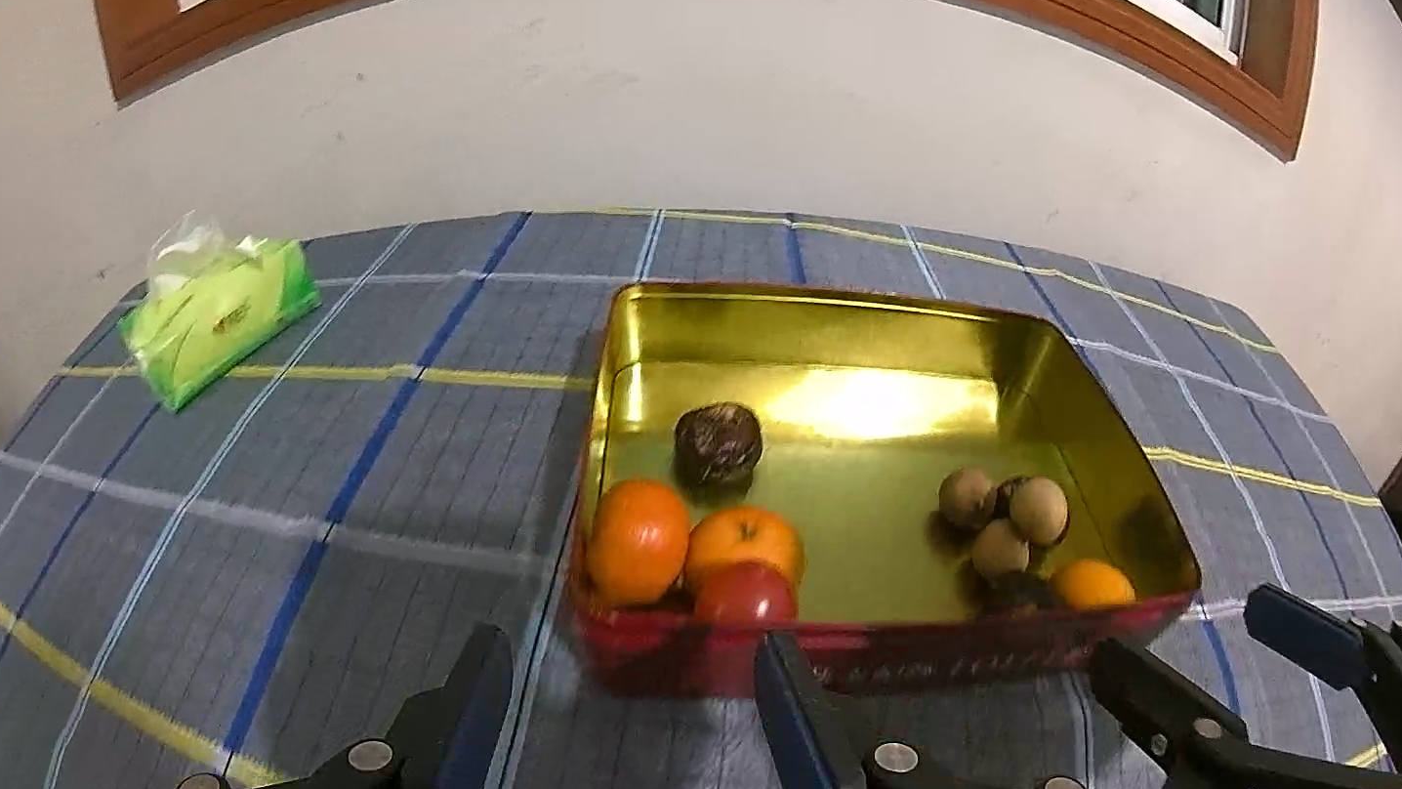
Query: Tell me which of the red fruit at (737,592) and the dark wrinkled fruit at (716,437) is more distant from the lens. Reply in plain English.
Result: The dark wrinkled fruit, it's more distant.
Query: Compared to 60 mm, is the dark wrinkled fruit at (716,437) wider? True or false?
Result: False.
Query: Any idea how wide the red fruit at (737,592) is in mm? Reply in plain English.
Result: Best guess: 18 mm.
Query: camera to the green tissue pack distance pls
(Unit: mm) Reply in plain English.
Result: Maybe 306 mm.
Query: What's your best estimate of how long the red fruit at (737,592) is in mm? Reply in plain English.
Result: My estimate is 28 mm.
